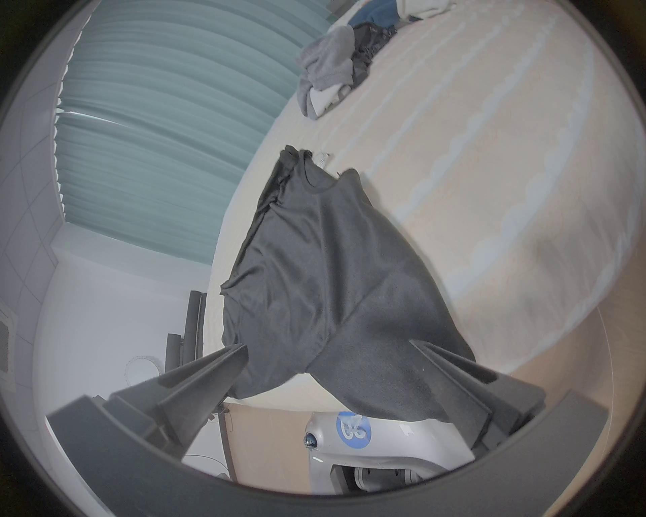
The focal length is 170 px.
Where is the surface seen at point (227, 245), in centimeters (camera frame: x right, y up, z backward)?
(-48.1, 6.8, -80.9)

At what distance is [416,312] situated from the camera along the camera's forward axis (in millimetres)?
106

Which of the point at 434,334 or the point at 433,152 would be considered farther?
the point at 433,152

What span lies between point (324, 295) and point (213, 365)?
13.3 centimetres

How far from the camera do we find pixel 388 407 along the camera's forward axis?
0.329 ft

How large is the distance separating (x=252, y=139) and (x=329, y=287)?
1704mm

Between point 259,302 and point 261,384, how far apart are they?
152 millimetres

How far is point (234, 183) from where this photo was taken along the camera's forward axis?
62.77 inches

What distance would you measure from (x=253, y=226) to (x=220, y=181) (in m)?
1.552

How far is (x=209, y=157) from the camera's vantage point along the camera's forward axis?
130.0cm

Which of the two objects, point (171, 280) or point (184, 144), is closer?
point (184, 144)

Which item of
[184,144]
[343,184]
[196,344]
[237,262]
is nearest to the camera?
[343,184]

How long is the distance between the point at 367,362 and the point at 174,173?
210.3 centimetres

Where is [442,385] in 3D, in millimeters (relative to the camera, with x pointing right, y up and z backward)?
(50, -53, -54)

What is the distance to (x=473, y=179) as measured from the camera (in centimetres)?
9.7

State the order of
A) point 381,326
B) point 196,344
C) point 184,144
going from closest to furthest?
point 381,326 < point 184,144 < point 196,344

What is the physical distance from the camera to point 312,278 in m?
0.210

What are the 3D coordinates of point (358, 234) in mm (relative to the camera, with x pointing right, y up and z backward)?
(33, 22, -159)

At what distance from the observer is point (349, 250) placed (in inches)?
6.46

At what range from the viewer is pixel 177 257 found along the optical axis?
6.890 ft

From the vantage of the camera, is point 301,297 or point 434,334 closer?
point 434,334

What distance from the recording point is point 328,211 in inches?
7.69

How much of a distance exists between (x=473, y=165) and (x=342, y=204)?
128 millimetres
